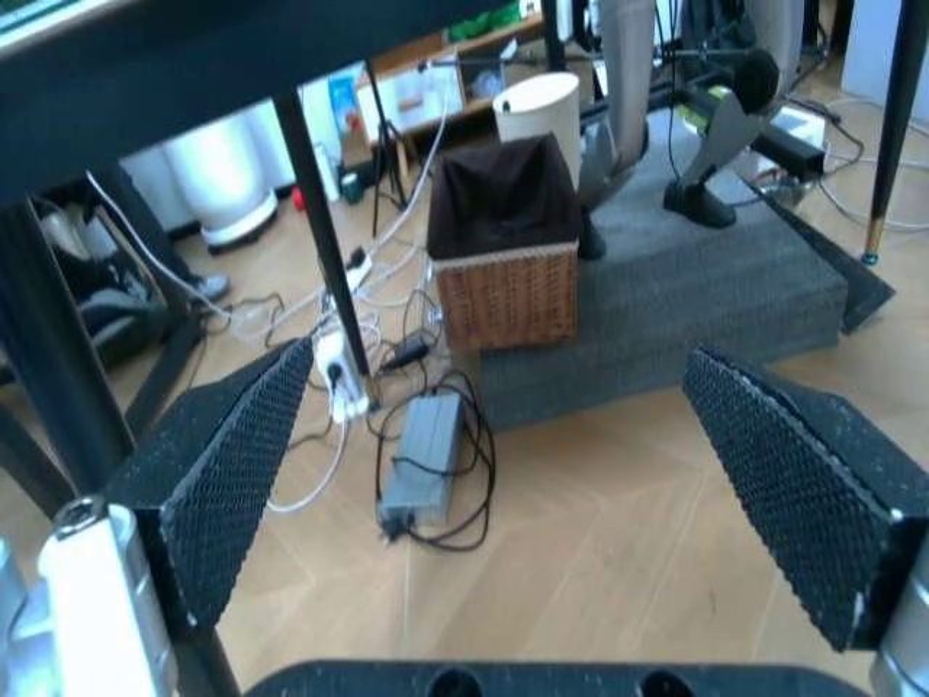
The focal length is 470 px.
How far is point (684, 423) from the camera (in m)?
1.01
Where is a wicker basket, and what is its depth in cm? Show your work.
Pixel: (501, 262)
Endpoints: (441, 306), (577, 291)
Apparent size = √((577 − 441)² + (306 − 291)²) = 137 px
True size ≈ 30.3 cm
Depth = focal length × true size ÷ apparent size = 470 × 30.3 ÷ 137 = 103.9 cm
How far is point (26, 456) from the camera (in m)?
1.17
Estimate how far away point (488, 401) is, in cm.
110.9
